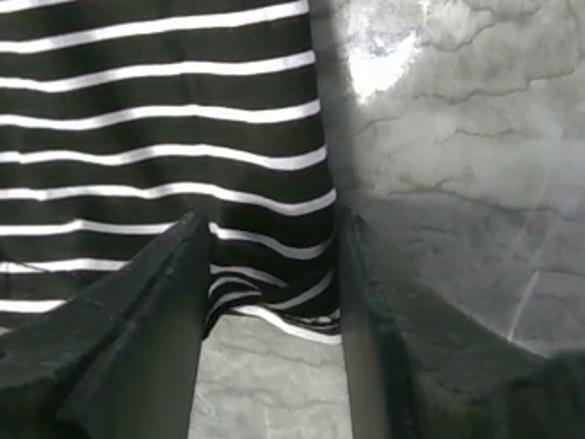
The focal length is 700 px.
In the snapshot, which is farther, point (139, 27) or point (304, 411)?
point (304, 411)

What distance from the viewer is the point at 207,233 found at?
0.146m

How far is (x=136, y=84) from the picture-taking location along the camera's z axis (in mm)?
152

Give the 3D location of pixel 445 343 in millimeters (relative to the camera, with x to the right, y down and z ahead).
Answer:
(18, 14, 83)

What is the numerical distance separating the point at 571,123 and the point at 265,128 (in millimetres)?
56

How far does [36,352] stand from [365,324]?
0.041 meters

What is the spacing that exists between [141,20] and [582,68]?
3.46 inches

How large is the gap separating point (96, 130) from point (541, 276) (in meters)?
0.101

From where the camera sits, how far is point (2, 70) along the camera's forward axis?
16.5 cm

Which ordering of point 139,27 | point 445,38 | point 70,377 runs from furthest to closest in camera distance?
point 139,27
point 445,38
point 70,377

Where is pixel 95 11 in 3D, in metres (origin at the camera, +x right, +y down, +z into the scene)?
(-0.043, -0.045, 0.149)

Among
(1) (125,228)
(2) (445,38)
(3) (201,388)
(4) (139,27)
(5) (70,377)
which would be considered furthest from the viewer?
(3) (201,388)

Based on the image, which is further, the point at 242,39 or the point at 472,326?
the point at 242,39

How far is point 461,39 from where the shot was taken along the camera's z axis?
12.1cm

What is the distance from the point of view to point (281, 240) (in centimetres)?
14.7

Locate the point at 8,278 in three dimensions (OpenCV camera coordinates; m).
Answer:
(-0.076, 0.015, 0.189)

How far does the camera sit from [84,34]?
0.152 meters

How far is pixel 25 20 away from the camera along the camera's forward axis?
15.5 centimetres

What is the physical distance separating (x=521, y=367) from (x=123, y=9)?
111mm

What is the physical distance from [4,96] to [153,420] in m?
0.105

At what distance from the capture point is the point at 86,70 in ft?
0.510

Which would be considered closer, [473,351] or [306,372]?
[473,351]

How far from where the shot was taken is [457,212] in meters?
0.137
